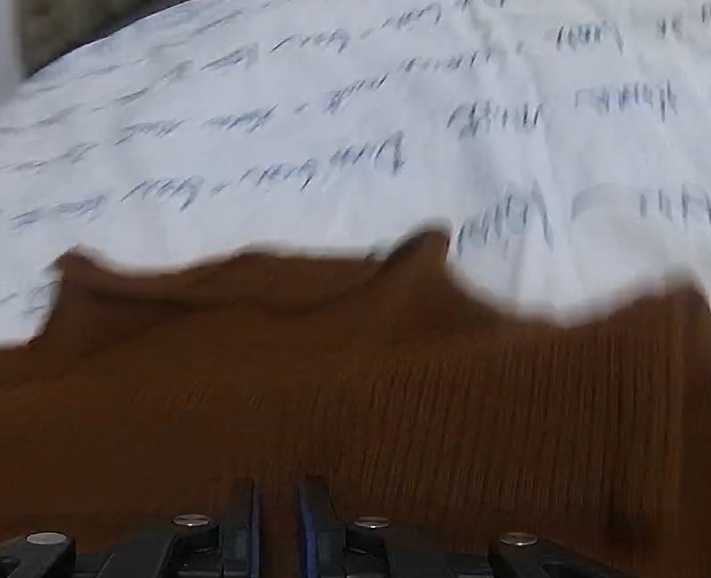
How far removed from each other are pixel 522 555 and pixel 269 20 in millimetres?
443

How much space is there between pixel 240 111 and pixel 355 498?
29.4cm

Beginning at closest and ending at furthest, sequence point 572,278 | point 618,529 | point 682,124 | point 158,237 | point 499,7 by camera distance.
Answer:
point 618,529 < point 572,278 < point 682,124 < point 158,237 < point 499,7

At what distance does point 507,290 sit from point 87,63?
473mm

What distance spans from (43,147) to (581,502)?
1.432 ft

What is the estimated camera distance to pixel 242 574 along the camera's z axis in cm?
9.2

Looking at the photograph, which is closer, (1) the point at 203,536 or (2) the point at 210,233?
(1) the point at 203,536

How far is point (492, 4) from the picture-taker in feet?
1.239

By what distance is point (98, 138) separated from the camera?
41.6 cm

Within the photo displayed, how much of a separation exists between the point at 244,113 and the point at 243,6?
16.7cm

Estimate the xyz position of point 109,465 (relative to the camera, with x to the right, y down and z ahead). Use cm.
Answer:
(-6.2, 4.5, 15.7)

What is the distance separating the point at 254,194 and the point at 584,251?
159 millimetres

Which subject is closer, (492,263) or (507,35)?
(492,263)

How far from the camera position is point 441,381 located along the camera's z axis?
0.477 ft

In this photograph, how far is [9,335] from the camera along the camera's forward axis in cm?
29.5

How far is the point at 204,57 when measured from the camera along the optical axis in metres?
0.446

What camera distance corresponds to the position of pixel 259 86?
1.296 ft

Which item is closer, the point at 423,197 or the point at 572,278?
the point at 572,278

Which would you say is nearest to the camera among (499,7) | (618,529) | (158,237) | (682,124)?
(618,529)

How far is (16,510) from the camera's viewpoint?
161mm

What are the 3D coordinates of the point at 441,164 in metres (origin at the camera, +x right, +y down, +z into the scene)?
(0.038, -0.055, 0.289)

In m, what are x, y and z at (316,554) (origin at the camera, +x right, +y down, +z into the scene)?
(-0.006, 0.042, 0.099)

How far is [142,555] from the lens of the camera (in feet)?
0.271
